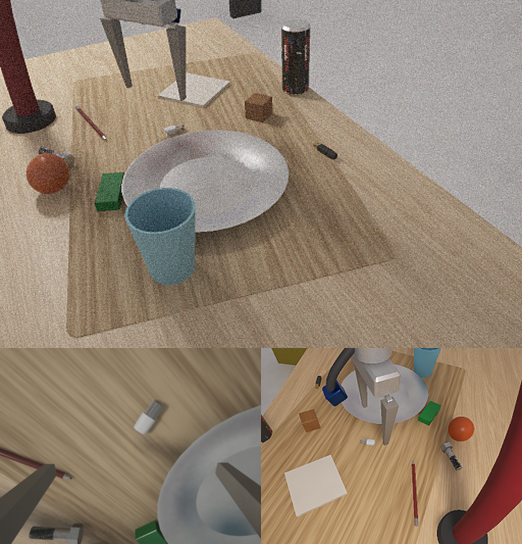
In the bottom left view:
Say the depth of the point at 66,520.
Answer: about 24.4 centimeters
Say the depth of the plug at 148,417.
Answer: about 16.9 centimeters
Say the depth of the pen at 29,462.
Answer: about 19.7 centimeters
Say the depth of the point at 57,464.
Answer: about 20.5 centimeters
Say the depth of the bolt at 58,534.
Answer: about 22.9 centimeters
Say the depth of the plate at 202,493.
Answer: about 21.6 centimeters
